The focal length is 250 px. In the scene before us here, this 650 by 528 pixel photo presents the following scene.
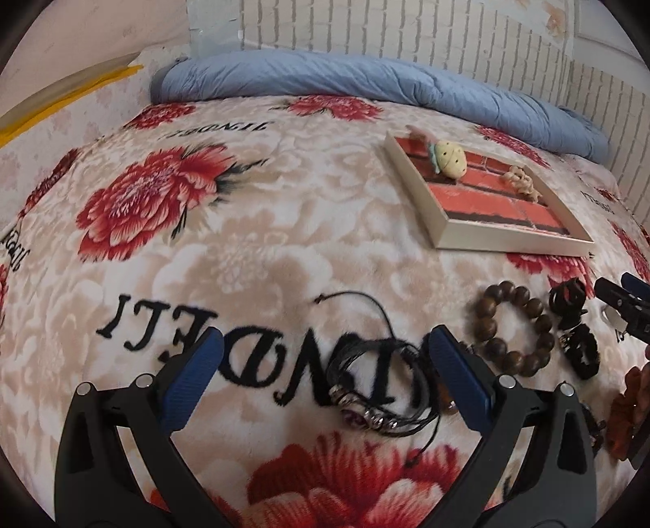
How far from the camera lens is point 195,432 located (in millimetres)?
108

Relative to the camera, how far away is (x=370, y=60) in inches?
24.79

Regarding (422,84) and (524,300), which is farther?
(422,84)

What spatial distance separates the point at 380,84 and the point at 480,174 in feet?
1.61

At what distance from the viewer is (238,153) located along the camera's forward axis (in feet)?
1.12

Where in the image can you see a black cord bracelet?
(381, 378)

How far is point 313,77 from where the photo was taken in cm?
62.2

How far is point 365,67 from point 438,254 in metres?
0.71

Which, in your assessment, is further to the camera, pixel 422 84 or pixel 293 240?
pixel 422 84

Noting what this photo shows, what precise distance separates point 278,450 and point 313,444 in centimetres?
2.0

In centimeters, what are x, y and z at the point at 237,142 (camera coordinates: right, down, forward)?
(-14.7, -19.5, 37.3)

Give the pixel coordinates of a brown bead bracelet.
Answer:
(514, 329)

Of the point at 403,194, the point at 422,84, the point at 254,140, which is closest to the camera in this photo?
the point at 403,194

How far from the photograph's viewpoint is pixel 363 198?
27.3cm

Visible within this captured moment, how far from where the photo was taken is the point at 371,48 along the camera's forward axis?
83.6 cm

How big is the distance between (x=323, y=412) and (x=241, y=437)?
5.1cm

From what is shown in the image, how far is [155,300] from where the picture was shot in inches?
6.70

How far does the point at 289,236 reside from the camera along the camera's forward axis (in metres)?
0.23

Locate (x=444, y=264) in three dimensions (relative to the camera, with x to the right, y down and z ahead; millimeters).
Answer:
(112, 5, 216)
